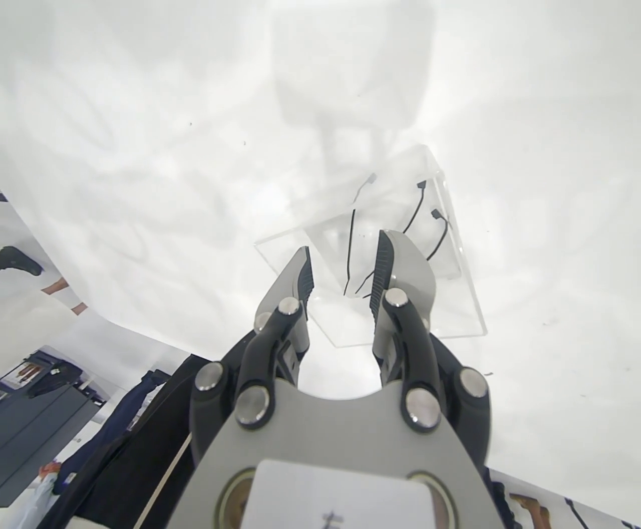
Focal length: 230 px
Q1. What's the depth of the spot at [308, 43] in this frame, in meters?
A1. Approximately 0.096 meters

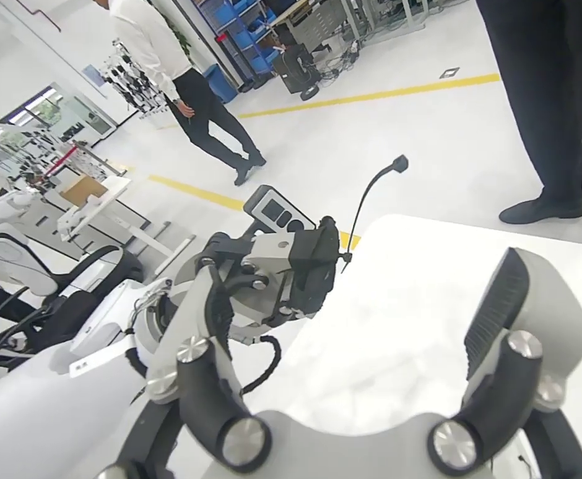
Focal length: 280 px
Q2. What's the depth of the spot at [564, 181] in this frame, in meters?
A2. Approximately 0.770 meters

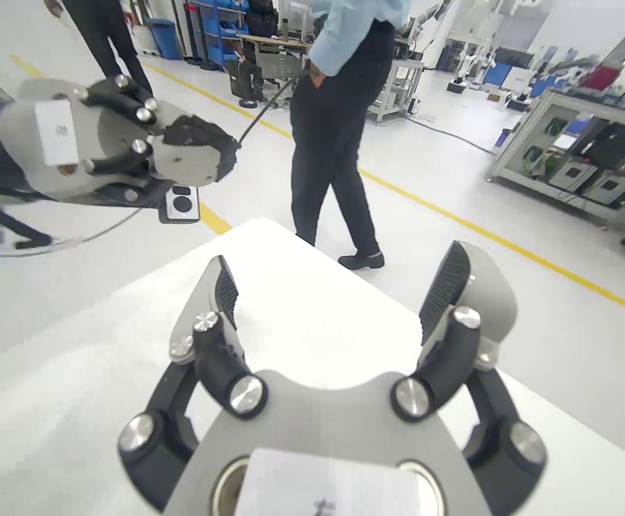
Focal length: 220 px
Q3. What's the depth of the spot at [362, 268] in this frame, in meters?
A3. Approximately 1.411 meters

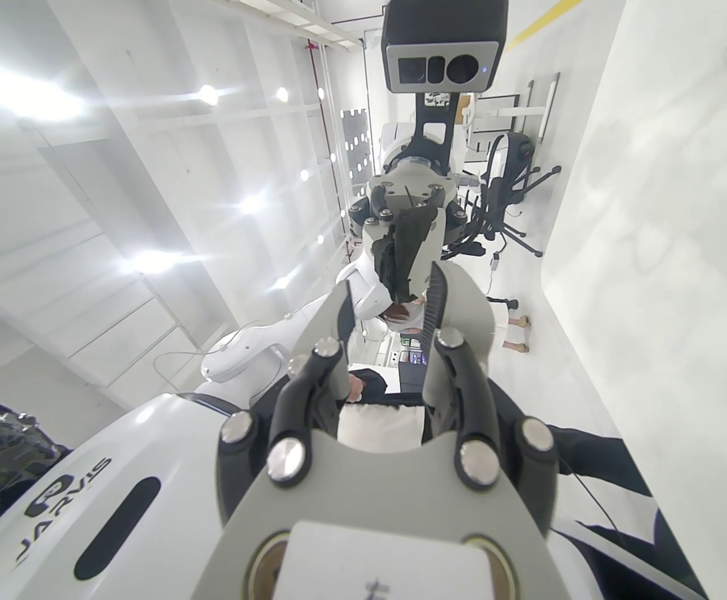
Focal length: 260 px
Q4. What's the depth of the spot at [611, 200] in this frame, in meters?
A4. Approximately 0.291 meters

